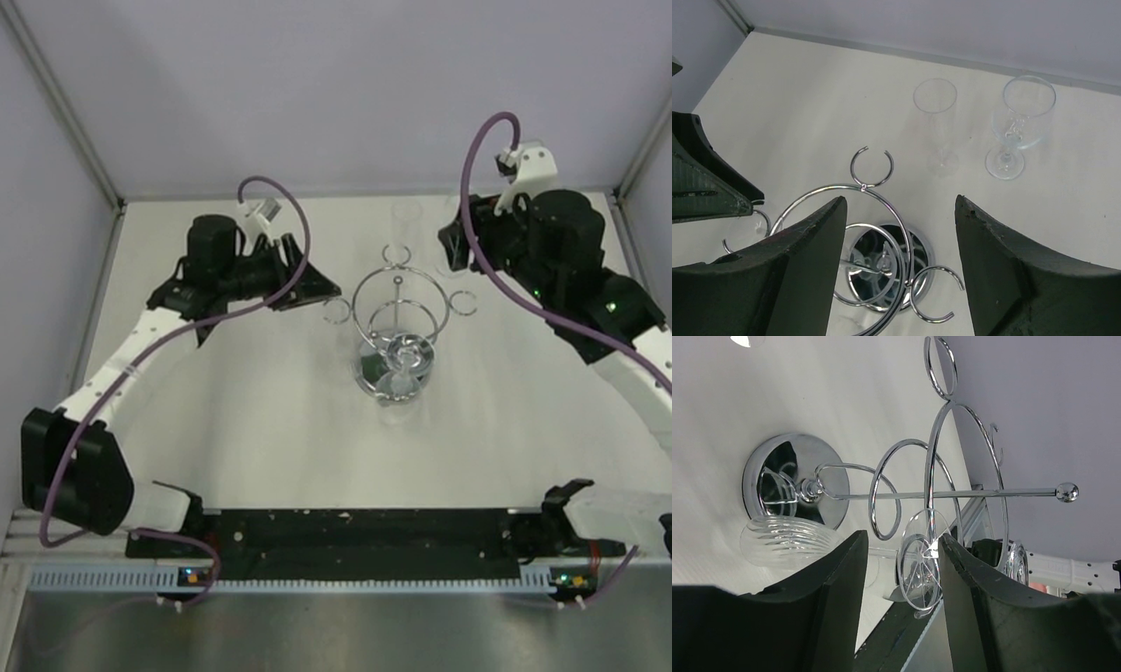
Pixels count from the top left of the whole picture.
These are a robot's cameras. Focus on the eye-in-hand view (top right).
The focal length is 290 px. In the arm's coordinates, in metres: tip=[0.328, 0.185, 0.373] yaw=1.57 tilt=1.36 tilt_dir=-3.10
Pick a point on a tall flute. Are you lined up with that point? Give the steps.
Tall flute: pixel (935, 124)
Going straight down, the gripper lands at: (936, 278)
Error right in the image ≈ 0.014 m
Error up in the image ≈ 0.173 m
Image right, in the arm's axes = (cos(yaw), sin(yaw)) = (cos(1.57), sin(1.57)) = (0.001, 1.000)
Image up, in the arm's axes = (-sin(yaw), cos(yaw)) = (-1.000, 0.001)
Move = error right × image right + error up × image up = 0.014 × (0.001, 1.000) + 0.173 × (-1.000, 0.001) = (-0.173, 0.014) m
Goal = tip + move = (0.328, 0.185) + (-0.173, 0.014) = (0.155, 0.199) m
Distance to move = √((-0.173)² + 0.014²) = 0.174 m
Lined up (within 0.02 m)? 0.174 ≥ 0.02, so no
